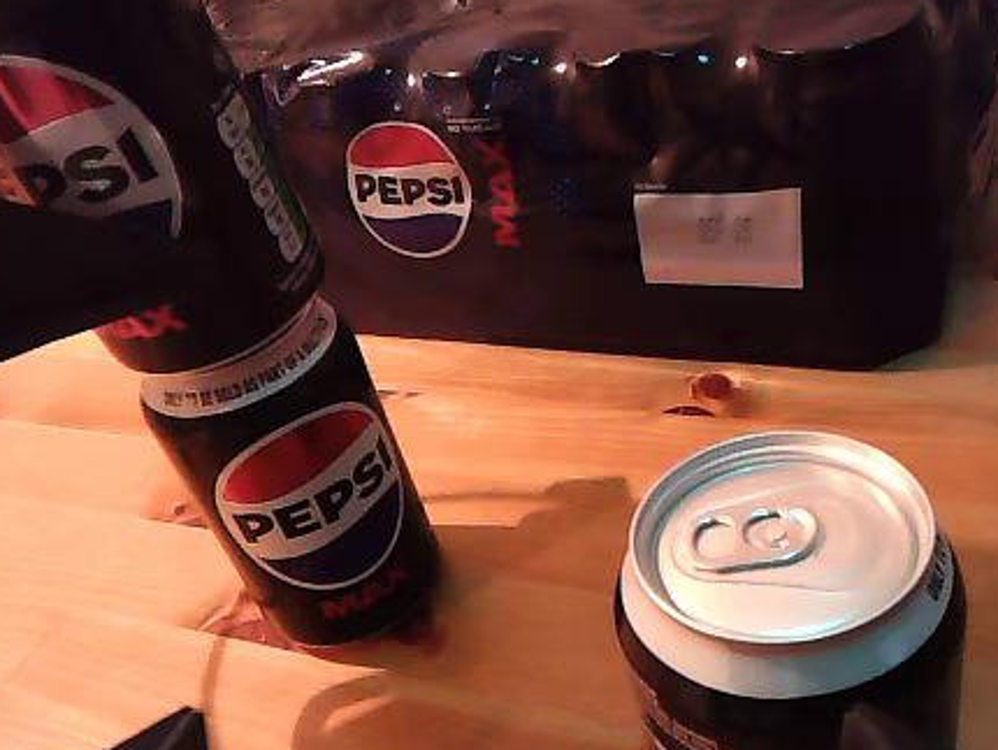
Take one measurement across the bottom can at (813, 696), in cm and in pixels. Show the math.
Physical size ≈ 5.7 cm
Endpoints: (639, 696), (957, 696)
Apparent size = 957 − 639 = 318 px
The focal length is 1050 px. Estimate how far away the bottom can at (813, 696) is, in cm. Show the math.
Depth = focal length × physical size / apparent size = 1050 × 5.7 / 318 = 18.8 cm
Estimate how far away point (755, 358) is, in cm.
40.8
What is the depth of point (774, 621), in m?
0.178
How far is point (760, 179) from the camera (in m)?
0.356
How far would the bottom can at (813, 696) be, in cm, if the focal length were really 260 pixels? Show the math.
Depth = focal length × physical size / apparent size = 260 × 5.7 / 318 = 4.7 cm
